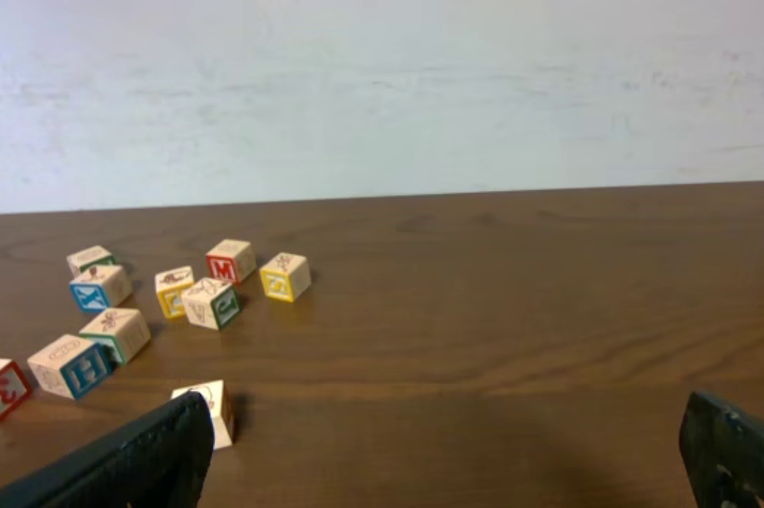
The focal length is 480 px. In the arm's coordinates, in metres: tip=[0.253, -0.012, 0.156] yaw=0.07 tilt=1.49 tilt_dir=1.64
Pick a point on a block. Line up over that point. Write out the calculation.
Block: at (70, 365)
Going straight down, the gripper lands: below the image
Gap right in the image ~ -0.258 m
Gap up in the image ~ 0.176 m
Image right, in the arm's axes = (cos(yaw), sin(yaw)) = (cos(0.07), sin(0.07)) = (0.998, 0.070)
Image up, in the arm's axes = (-sin(yaw), cos(yaw)) = (-0.070, 0.998)
Move = gap right * image right + gap up * image up = -0.258 * (0.998, 0.070) + 0.176 * (-0.070, 0.998) = (-0.270, 0.158) m
Goal = tip + move = (0.253, -0.012) + (-0.270, 0.158) = (-0.017, 0.146) m
Distance to move = sqrt((-0.270)**2 + 0.158**2) = 0.313 m
Lined up to begin with (within 0.02 m)? 0.313 >= 0.02, so no
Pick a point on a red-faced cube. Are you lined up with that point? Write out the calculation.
Red-faced cube: at (230, 257)
Going straight down, the gripper lands: below the image
Gap right in the image ~ -0.199 m
Gap up in the image ~ 0.312 m
Image right, in the arm's axes = (cos(yaw), sin(yaw)) = (cos(0.07), sin(0.07)) = (0.998, 0.070)
Image up, in the arm's axes = (-sin(yaw), cos(yaw)) = (-0.070, 0.998)
Move = gap right * image right + gap up * image up = -0.199 * (0.998, 0.070) + 0.312 * (-0.070, 0.998) = (-0.220, 0.297) m
Goal = tip + move = (0.253, -0.012) + (-0.220, 0.297) = (0.033, 0.285) m
Distance to move = sqrt((-0.220)**2 + 0.297**2) = 0.370 m
Lined up (within 0.02 m)? 0.370 >= 0.02, so no
